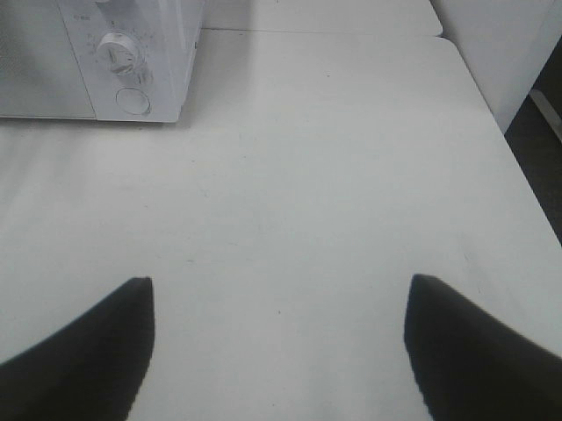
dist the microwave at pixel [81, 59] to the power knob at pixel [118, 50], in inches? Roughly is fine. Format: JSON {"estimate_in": 2}
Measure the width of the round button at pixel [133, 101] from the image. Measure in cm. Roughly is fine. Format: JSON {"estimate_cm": 3}
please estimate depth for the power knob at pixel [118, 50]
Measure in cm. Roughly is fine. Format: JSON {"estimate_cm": 42}
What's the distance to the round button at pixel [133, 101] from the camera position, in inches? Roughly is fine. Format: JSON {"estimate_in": 19}
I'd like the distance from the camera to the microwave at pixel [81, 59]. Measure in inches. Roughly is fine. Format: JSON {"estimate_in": 18}
